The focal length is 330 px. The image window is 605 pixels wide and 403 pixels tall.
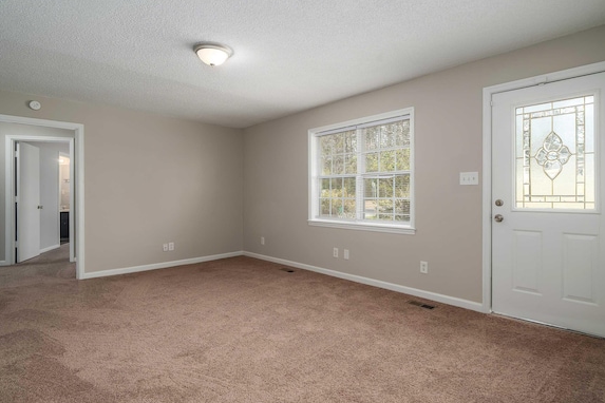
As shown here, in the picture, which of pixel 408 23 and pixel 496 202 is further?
pixel 496 202

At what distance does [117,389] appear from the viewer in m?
1.98

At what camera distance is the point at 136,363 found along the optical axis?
2.30 metres

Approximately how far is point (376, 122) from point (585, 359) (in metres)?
3.04

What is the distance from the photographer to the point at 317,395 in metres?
1.89

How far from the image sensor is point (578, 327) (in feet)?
8.52

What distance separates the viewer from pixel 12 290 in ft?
13.6

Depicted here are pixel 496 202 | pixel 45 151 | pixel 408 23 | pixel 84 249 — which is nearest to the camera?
pixel 408 23

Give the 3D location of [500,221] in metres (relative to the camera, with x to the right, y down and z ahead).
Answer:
(1.87, 0.18, 3.01)

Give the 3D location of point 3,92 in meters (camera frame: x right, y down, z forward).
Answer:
(-3.67, -1.35, 4.18)

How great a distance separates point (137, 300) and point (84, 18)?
274 centimetres

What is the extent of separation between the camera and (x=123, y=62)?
3293 millimetres

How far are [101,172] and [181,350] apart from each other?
3436mm

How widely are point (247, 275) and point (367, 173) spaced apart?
7.32 ft

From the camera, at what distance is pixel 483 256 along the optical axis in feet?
10.2

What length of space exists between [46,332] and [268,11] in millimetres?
3142

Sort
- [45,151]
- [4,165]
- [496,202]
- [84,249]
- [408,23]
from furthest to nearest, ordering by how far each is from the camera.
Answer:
[45,151] > [4,165] > [84,249] > [496,202] > [408,23]

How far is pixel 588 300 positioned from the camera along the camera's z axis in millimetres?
2550

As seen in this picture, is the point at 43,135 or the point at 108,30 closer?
the point at 108,30

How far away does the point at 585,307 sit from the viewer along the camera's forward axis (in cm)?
256

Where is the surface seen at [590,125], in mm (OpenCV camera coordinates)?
(2305, -613, 2531)

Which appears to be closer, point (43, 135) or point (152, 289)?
point (152, 289)

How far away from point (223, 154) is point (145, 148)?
135 cm
